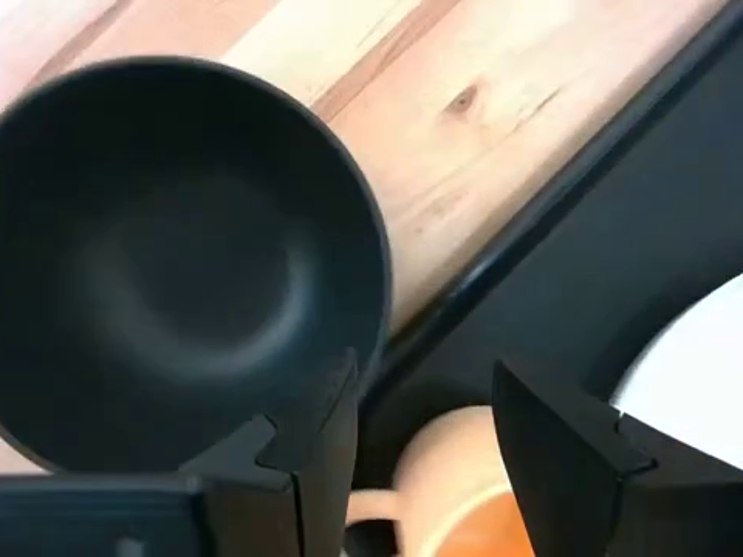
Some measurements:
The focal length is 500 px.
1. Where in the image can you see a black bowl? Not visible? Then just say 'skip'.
(160,265)
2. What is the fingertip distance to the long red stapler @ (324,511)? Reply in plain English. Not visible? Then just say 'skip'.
skip
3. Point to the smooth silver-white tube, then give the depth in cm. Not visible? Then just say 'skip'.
skip
